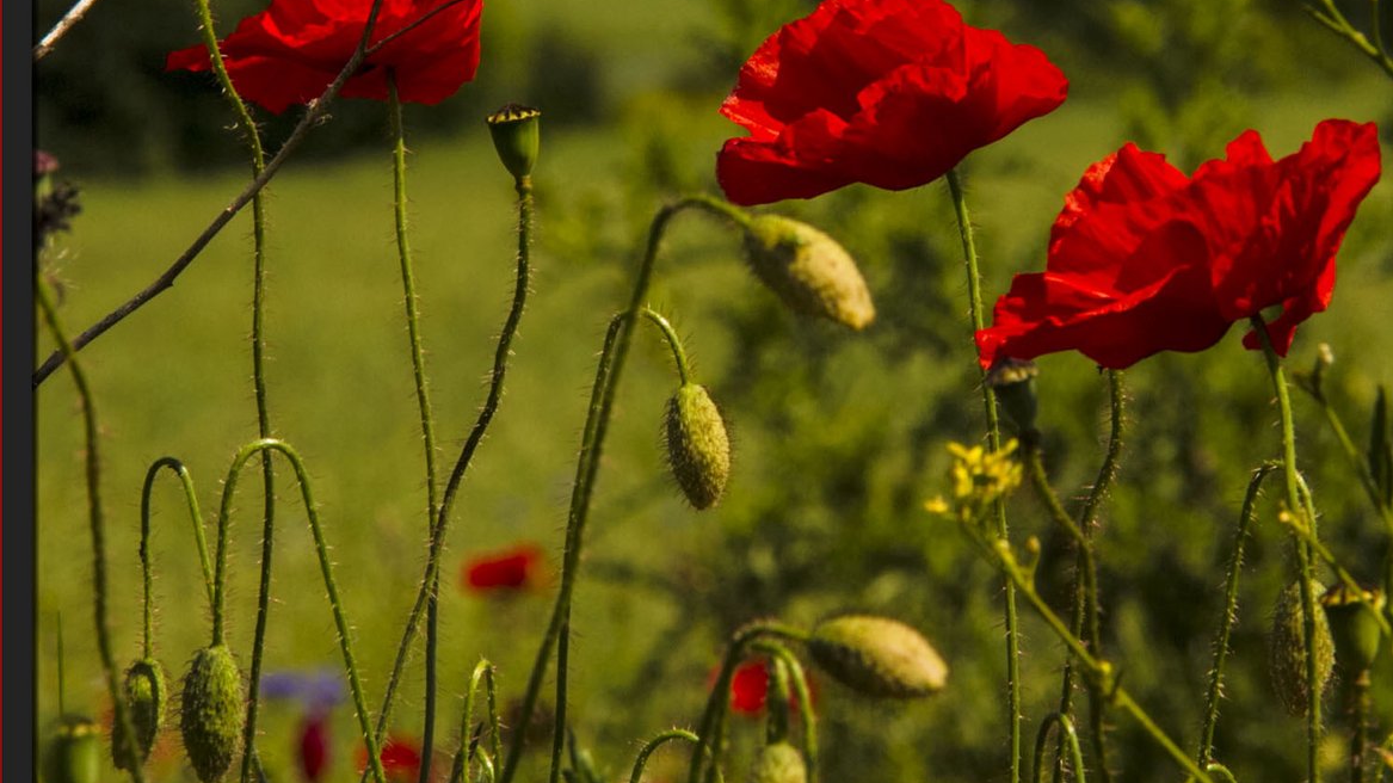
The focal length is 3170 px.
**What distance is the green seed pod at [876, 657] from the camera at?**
About 54.1 centimeters

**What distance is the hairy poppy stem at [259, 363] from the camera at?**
About 57.9 centimeters

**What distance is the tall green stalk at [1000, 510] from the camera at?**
About 57.5 centimeters

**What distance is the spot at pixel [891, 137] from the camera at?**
About 57.7 centimeters

